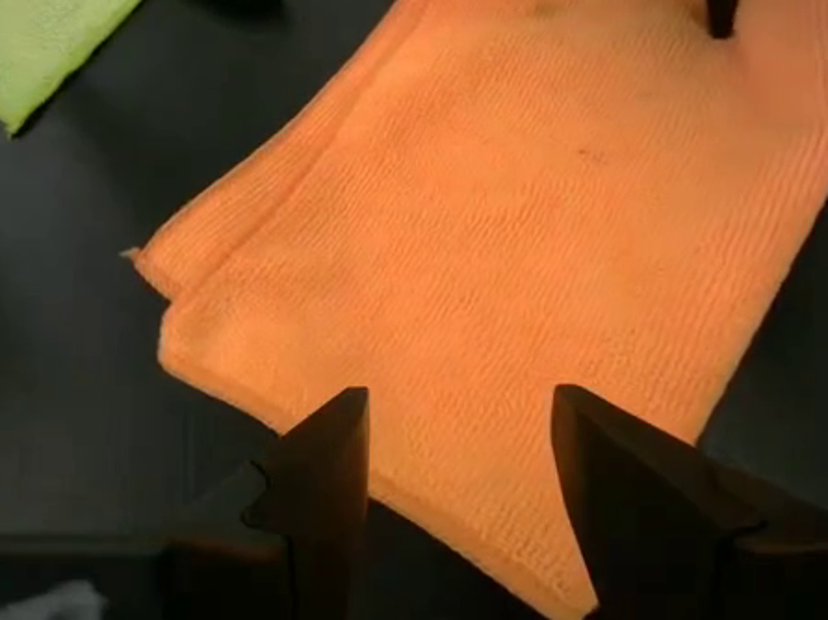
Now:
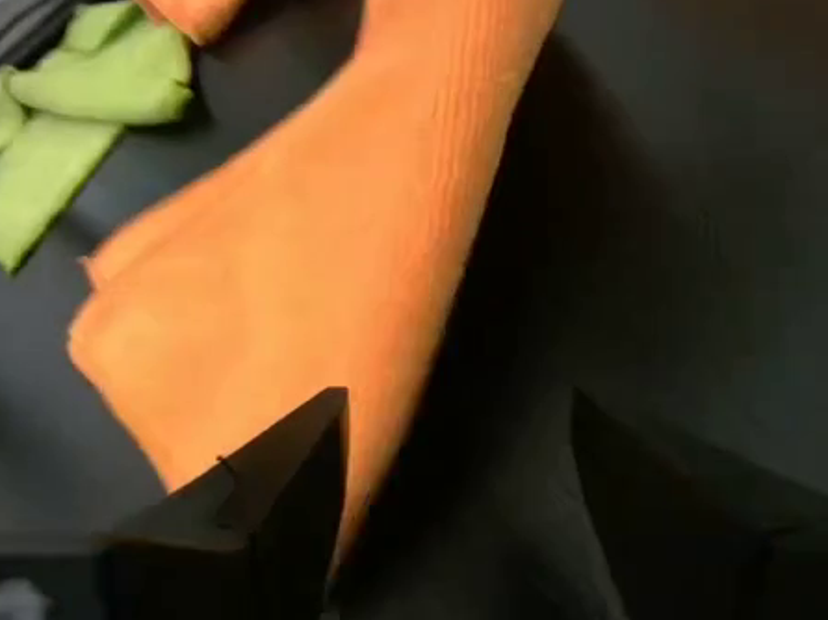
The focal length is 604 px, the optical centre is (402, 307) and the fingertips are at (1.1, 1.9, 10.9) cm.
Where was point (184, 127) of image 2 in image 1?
[252, 10]
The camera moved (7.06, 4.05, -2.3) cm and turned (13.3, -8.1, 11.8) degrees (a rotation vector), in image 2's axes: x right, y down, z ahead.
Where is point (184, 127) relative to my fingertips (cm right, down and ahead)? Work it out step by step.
Same point in image 1: (252, 10)
Lens distortion: small
With the camera's turn undone = (252, 10) rotated by (-13.3, 8.1, -11.8) degrees = (310, 198)
Disparity in x = 310 − 184 = 126 px
Pixels from centre = 310 − 402 = -92 px
Depth = (focal length × move right − pixels from centre × move ahead) / disparity = (604 × 7.06 − (-92) × (-2.3)) / 126 = (4264.24 − 211.6) / 126 = 4052.64 / 126 = 32.2 cm
Right of the camera = (x − centre x) × depth / focal length = (184 − 402) × 32.2 / 604 = -11.6 cm
Down from the camera = (y − centre y) × depth / focal length = (127 − 307) × 32.2 / 604 = -9.6 cm
Offset = (right, down, depth) − fingertips = (-11.6, -9.6, 32.2) − (1.1, 1.9, 10.9) = (-12.7, -11.5, 21.3) cm
Between the fingers? no
